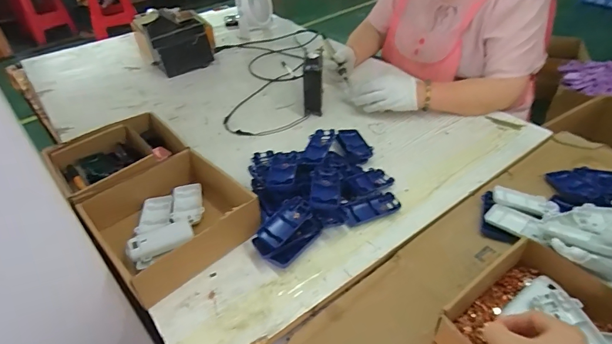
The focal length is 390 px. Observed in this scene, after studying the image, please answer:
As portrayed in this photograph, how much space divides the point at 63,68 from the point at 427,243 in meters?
1.11

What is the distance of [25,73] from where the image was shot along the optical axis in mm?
1094

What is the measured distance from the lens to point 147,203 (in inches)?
26.03

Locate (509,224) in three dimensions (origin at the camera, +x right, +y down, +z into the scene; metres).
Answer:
(0.315, 0.081, 0.603)

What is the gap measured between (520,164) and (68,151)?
833mm

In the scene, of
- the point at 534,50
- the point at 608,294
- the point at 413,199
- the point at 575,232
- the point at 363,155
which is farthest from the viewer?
the point at 534,50

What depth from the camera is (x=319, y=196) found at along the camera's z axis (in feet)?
2.02

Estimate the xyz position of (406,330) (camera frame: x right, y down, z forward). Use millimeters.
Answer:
(129, 204, 502)

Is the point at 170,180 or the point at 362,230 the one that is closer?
the point at 362,230

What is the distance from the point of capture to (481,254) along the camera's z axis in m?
0.58

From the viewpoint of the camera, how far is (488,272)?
480 mm

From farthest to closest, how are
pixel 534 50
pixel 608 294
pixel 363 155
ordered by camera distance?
pixel 534 50 → pixel 363 155 → pixel 608 294

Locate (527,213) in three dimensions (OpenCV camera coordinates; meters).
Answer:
(0.341, 0.065, 0.603)

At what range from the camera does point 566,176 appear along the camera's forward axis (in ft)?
2.24

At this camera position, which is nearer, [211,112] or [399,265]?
[399,265]

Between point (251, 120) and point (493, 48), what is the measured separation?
55.5 centimetres

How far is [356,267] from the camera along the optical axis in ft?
1.87

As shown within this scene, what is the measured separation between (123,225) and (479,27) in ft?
2.73

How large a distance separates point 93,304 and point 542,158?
2.613 ft

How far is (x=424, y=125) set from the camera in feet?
2.75

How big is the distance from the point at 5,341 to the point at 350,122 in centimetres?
69.1

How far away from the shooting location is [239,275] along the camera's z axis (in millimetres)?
564

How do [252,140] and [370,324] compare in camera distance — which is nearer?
[370,324]
